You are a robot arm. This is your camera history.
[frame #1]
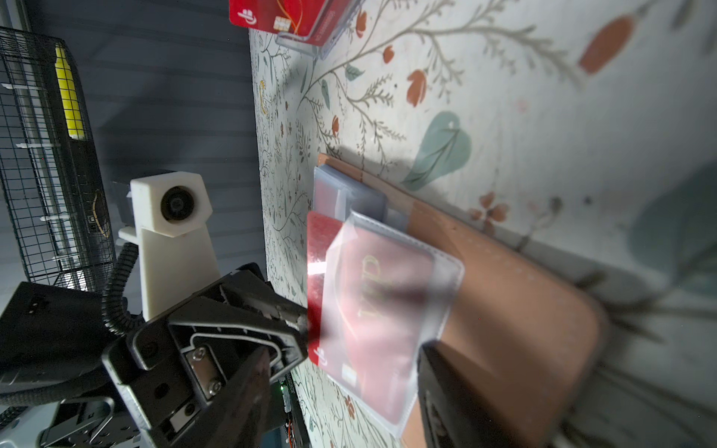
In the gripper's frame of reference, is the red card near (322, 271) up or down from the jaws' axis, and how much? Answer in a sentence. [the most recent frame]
It's 1.5 cm up.
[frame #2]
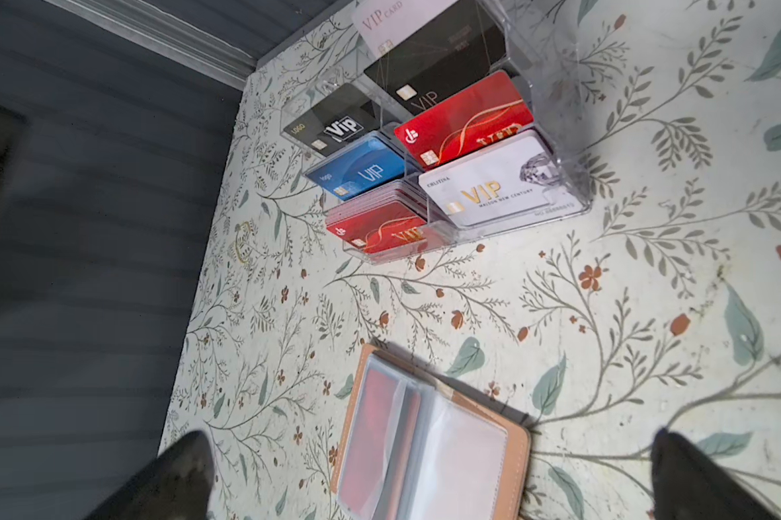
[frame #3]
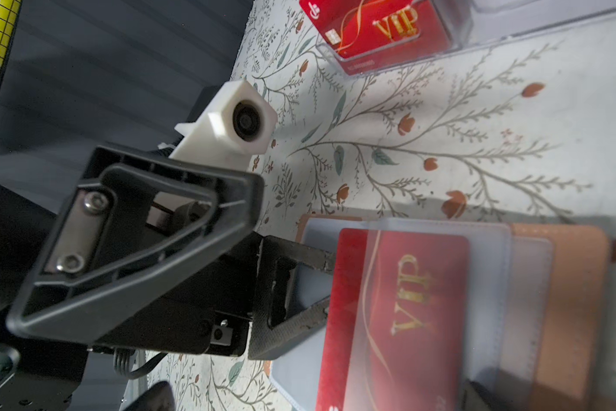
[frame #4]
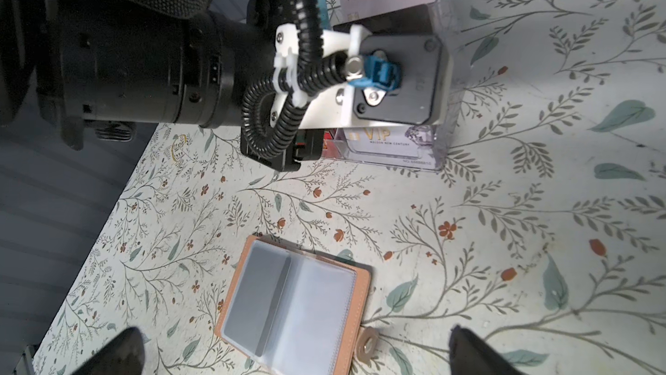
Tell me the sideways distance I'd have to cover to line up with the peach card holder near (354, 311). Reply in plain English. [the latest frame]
4.8 cm right to line up with the peach card holder near (354, 311).
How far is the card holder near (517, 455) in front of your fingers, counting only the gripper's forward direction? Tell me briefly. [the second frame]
9.1 cm ahead.
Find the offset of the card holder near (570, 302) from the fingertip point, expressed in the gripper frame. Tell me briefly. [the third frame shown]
Roughly 7.1 cm right, 3.5 cm up and 0.2 cm forward.
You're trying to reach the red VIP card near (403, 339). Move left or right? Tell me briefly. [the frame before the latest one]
Right, judging by the image.
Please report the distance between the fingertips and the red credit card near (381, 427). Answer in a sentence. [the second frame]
Distance is 23.0 cm.
